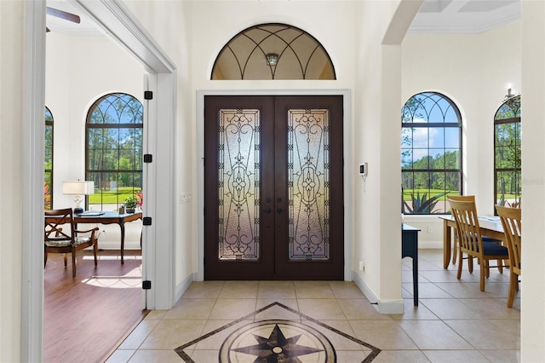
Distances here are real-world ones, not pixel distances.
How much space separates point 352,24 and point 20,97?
3844mm

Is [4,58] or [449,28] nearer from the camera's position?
[4,58]

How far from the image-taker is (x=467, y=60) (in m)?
5.76

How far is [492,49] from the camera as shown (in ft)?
18.5

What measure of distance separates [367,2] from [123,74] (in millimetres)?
4450

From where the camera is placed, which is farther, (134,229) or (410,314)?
(134,229)

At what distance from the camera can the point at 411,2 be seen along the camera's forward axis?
2500 mm

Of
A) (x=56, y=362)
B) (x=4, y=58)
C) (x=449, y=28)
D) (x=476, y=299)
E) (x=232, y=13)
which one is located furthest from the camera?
(x=449, y=28)

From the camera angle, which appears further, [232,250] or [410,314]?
[232,250]

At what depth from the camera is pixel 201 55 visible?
407 cm

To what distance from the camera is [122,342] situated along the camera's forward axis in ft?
8.25

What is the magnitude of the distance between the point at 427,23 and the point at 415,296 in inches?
191

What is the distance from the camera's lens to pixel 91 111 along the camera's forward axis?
583 cm

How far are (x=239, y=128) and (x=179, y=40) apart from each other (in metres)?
1.23

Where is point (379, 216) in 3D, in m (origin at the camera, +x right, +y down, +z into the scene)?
(1.05, 0.34, 3.05)

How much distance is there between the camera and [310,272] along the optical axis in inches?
161

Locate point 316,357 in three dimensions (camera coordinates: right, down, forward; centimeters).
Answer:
(32, 129, 229)

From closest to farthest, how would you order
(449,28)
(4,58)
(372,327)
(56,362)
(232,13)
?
(4,58) → (56,362) → (372,327) → (232,13) → (449,28)

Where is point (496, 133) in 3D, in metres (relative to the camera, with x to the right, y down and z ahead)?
(4.12, -0.88, 5.73)

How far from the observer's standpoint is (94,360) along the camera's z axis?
7.49ft

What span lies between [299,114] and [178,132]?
1.58 m

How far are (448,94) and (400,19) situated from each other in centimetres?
383

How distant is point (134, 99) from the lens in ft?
19.2
